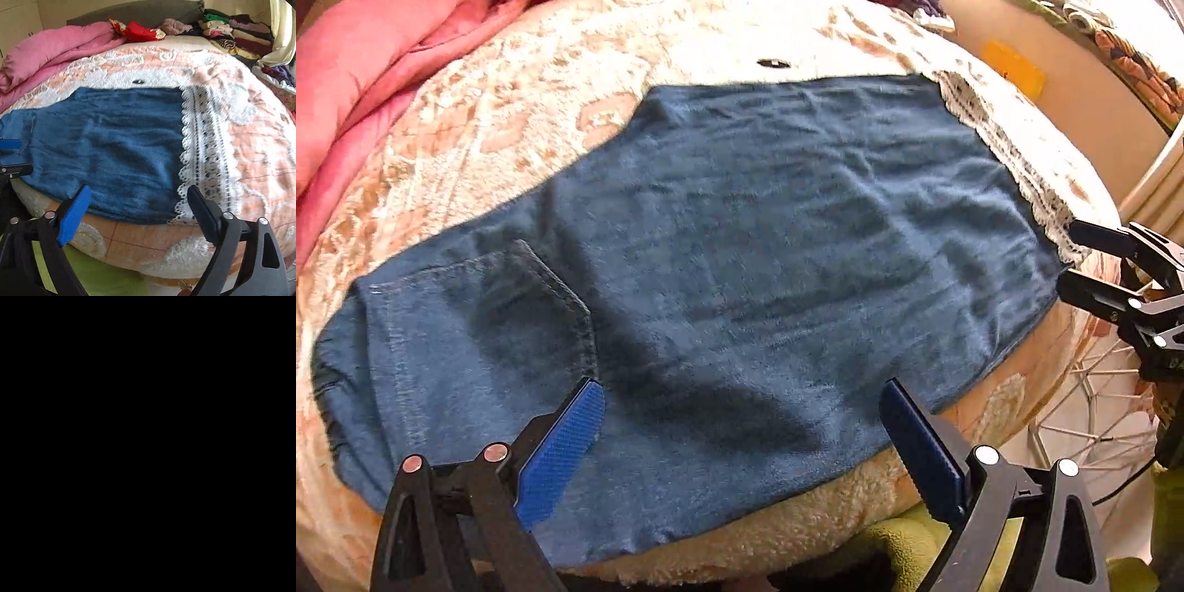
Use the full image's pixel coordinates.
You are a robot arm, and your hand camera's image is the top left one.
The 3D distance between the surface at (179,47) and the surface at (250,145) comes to 747 mm.
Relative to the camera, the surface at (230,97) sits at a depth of 241 mm.
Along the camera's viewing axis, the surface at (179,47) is 642 mm out.
